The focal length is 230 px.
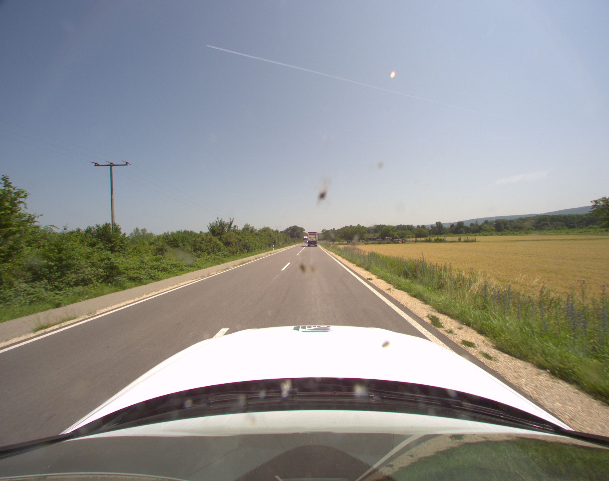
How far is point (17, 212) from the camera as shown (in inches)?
282

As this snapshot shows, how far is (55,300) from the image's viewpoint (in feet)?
24.8

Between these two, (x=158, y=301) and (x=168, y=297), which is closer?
(x=158, y=301)

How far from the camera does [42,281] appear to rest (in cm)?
825

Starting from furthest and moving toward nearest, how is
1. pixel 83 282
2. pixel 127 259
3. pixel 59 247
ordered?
pixel 127 259, pixel 83 282, pixel 59 247

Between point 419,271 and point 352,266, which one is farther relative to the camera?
point 352,266

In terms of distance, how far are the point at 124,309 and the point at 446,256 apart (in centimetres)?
2377

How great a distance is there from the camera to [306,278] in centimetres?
924

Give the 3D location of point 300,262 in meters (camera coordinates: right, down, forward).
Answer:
(-0.59, 1.61, 15.92)

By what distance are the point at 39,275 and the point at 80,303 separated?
2.21 meters

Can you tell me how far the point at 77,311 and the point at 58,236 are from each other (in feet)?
12.8

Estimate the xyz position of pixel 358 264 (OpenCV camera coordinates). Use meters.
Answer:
(3.11, 1.59, 14.27)

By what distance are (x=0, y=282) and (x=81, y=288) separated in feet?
6.49

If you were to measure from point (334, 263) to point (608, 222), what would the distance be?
10428 centimetres

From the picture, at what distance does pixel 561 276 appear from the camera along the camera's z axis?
33.8 feet

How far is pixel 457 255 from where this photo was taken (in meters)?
23.4

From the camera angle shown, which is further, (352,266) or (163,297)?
(352,266)

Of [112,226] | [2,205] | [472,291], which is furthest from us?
[112,226]

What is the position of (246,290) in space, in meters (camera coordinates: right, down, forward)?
(-1.98, 1.61, 7.24)

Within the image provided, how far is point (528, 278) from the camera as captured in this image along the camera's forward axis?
1006 cm

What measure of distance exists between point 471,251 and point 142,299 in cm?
3183

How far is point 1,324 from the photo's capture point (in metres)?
5.82

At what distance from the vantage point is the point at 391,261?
12.9 m
